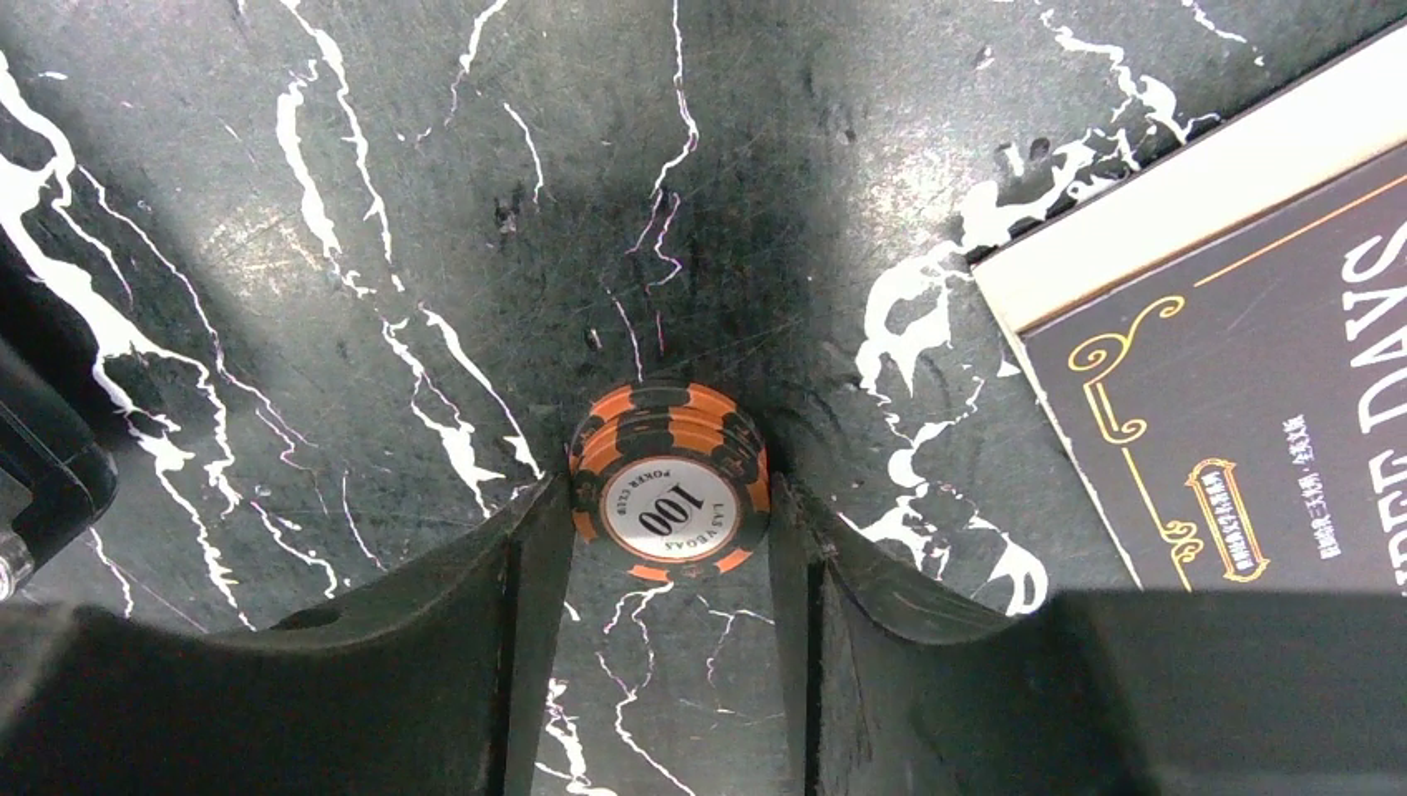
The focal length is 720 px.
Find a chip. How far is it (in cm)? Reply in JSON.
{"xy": [671, 501], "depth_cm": 13.7}
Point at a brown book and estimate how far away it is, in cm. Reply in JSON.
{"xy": [1198, 305], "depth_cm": 10.2}
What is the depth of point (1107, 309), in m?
0.100
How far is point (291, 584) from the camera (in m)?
0.174
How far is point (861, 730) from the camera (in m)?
0.061
